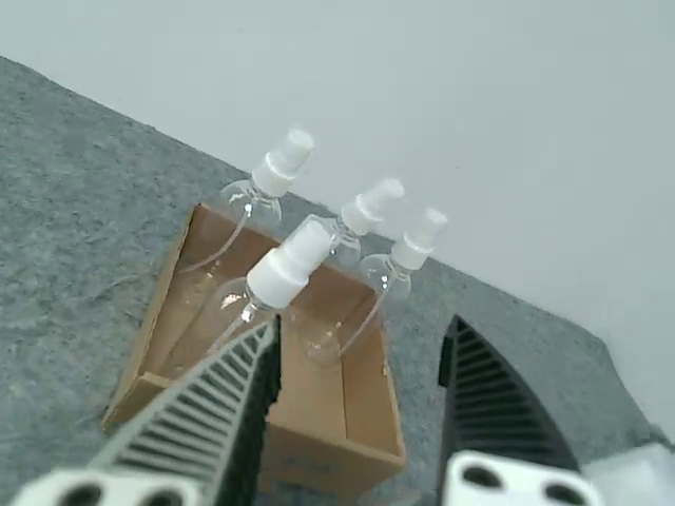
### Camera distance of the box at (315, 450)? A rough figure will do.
253 millimetres

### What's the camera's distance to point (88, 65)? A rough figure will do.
426 millimetres

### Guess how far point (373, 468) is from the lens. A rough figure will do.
266 millimetres

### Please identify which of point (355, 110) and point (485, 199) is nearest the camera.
point (355, 110)

